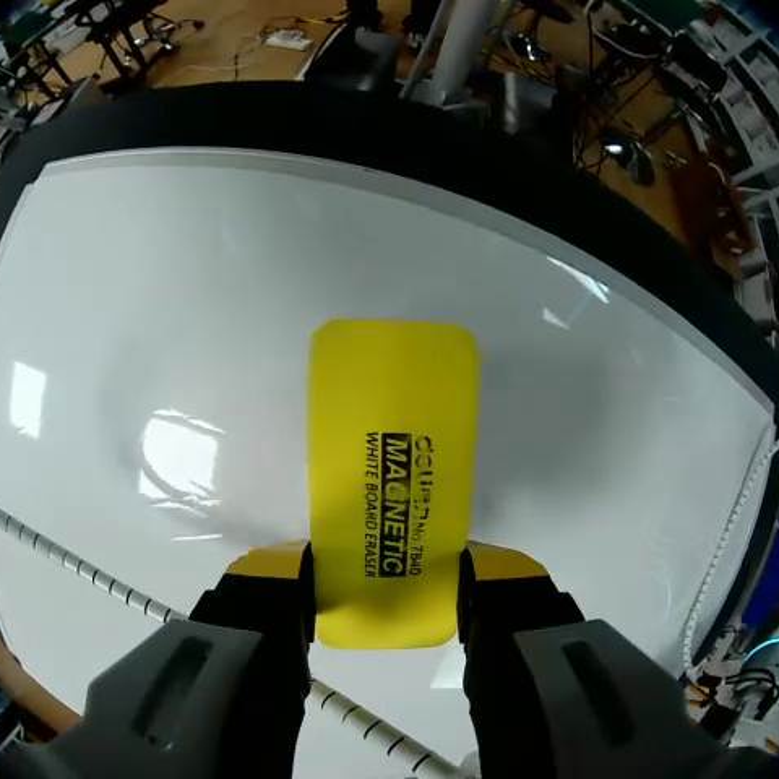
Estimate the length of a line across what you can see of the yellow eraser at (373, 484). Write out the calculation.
Actual span ~ 4.3 cm
Edge pixels: (310, 484), (471, 484)
Span in pixels = 471 - 310 = 161 px
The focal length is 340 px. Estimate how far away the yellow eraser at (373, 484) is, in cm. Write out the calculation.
Depth = focal length * actual span / span in pixels = 340 * 4.3 / 161 = 9.1 cm
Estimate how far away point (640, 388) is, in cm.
18.4
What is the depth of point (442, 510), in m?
0.088
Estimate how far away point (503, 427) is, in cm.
17.3
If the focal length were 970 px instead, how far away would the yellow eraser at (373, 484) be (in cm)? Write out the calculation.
Depth = focal length * actual span / span in pixels = 970 * 4.3 / 161 = 25.9 cm
